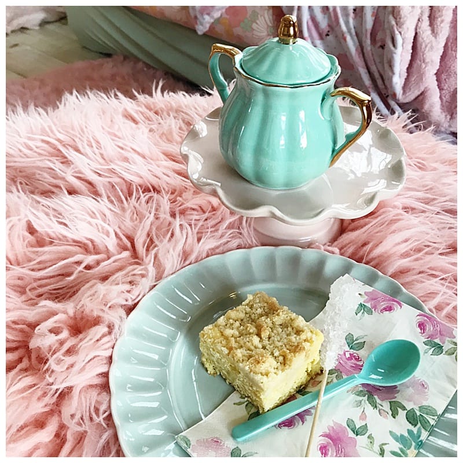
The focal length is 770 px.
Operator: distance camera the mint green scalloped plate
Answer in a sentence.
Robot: The distance between the lens and the mint green scalloped plate is 62.0 centimetres.
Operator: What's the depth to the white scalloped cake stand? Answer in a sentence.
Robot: The camera is separated from the white scalloped cake stand by 62.2 centimetres.
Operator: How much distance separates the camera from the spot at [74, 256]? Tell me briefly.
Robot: The spot at [74, 256] sits 66.0 centimetres from the camera.
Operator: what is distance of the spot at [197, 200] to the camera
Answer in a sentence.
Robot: The spot at [197, 200] appears at a camera distance of 71.0 centimetres.
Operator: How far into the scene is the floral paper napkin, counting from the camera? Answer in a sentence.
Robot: Looking through the camera, the floral paper napkin is about 55.2 centimetres away.
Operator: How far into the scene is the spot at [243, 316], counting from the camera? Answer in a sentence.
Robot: The range from the camera to the spot at [243, 316] is 58.0 centimetres.
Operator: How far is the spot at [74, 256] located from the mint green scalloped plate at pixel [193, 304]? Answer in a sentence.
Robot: The Euclidean distance from the spot at [74, 256] to the mint green scalloped plate at pixel [193, 304] measures 11.7 centimetres.
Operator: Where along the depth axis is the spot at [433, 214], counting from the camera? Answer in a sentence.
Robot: Relative to the camera, the spot at [433, 214] sits at a depth of 71.0 centimetres.
